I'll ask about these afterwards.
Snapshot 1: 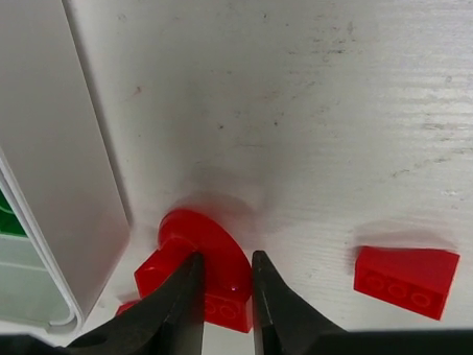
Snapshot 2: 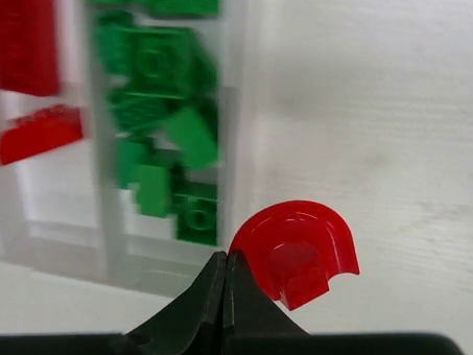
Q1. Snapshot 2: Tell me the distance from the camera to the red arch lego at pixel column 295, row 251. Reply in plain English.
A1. Roughly 15.7 centimeters.

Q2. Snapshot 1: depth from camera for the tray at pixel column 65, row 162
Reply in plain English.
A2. I'd say 12.2 centimeters.

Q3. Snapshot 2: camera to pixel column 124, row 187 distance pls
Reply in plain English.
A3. Somewhere near 25.4 centimeters.

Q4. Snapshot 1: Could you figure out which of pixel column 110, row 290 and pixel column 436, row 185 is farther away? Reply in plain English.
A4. It would be pixel column 110, row 290.

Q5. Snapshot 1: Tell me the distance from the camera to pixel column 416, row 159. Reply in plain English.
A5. The depth is 12.5 centimeters.

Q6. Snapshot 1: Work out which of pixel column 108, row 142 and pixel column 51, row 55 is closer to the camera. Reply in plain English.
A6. Closer: pixel column 51, row 55

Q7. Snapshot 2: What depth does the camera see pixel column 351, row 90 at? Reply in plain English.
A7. Approximately 22.7 centimeters.

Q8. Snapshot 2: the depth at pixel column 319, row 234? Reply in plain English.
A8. Depth: 15.9 centimeters.

